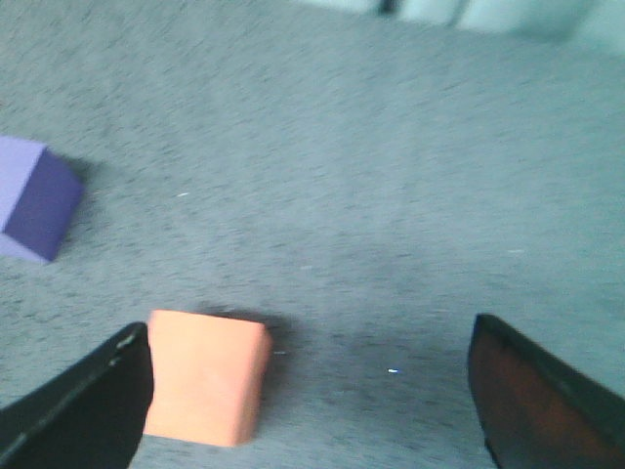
For the purple cube seen at (40, 190) to be centred across the width of the image, it must move to the right.
Horizontal side of the fingertips where the orange cube seen at (209, 359) appears: left
